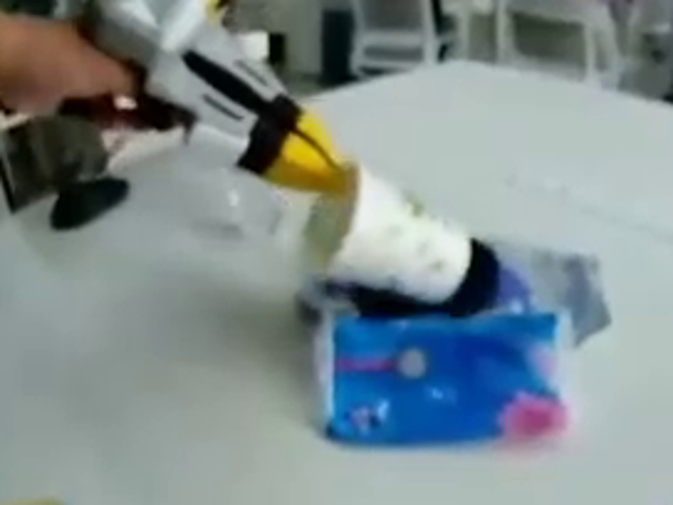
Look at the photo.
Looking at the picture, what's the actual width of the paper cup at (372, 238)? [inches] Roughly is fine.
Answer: around 2in
